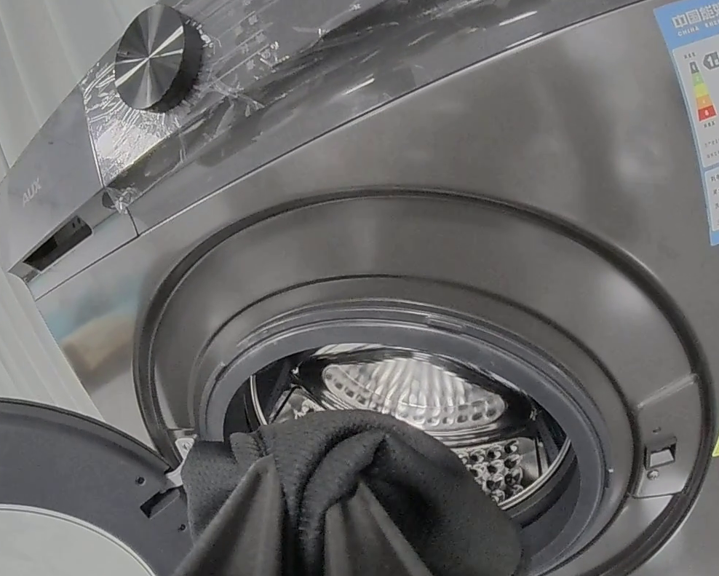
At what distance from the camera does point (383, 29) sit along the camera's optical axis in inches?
5.72

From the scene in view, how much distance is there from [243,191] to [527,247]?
0.15 m

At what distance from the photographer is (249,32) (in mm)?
155

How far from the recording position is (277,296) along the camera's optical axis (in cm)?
23.4

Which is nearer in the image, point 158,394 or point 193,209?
point 193,209

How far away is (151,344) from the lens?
11.03 inches

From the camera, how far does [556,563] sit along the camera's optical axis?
271 millimetres

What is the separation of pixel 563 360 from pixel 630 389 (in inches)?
1.90

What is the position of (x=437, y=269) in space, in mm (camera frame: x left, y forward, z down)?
(-41, 201, -9)

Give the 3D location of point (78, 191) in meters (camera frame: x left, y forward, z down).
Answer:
(0.199, 0.217, -0.068)

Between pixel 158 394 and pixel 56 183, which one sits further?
pixel 158 394

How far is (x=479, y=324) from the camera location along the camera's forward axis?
8.22 inches

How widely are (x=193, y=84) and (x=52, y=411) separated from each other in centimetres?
29.1

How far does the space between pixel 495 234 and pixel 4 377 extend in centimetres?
203.1

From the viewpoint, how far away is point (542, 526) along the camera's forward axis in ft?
0.98

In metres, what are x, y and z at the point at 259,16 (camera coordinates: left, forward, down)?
(0.044, 0.152, -0.132)

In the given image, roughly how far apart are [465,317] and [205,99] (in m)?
0.18

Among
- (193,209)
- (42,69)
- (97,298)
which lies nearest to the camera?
(193,209)

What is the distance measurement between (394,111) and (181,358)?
0.798 ft

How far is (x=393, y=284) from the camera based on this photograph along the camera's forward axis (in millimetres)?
212

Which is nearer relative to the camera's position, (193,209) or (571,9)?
(571,9)

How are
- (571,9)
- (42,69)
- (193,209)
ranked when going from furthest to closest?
(42,69), (193,209), (571,9)

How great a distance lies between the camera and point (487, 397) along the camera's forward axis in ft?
1.90
